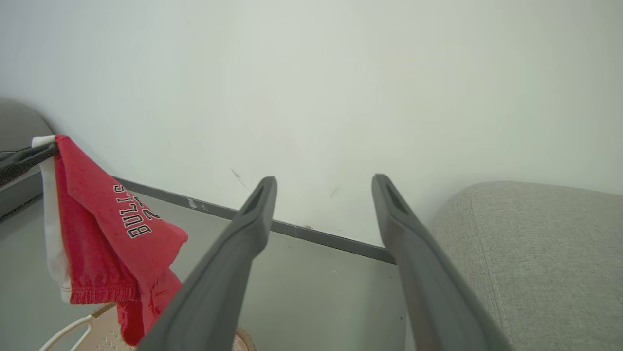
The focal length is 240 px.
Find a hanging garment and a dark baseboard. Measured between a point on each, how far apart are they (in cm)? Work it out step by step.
Hanging garment: at (106, 229), depth ≈ 22.2 cm
Dark baseboard: at (316, 234), depth ≈ 61.4 cm
Offset in the image plane ≈ 23.1 cm
Depth offset = 61.4 - 22.2 = 39.2 cm
Total distance = sqrt(offset in the image plane^2 + depth offset^2) = sqrt(23.1^2 + 39.2^2) = 45.5 cm
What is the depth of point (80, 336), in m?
0.343
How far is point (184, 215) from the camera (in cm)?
75.0
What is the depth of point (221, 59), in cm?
43.8
